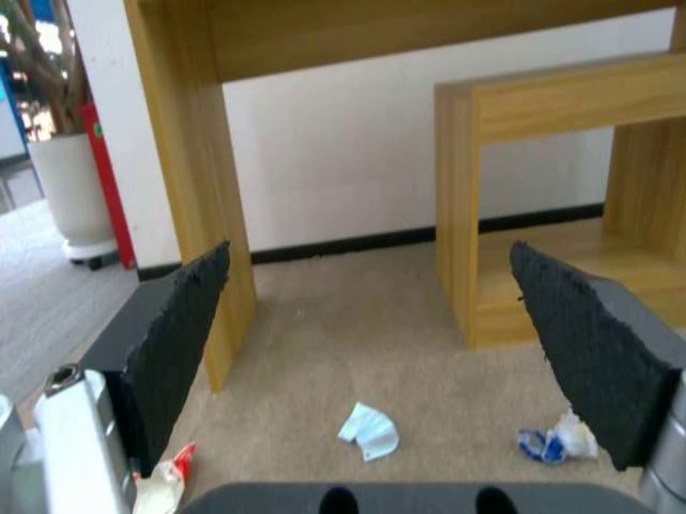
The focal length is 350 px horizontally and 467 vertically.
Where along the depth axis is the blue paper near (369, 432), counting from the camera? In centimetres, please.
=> 68.6 centimetres.
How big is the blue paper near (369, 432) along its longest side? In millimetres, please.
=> 111 millimetres.
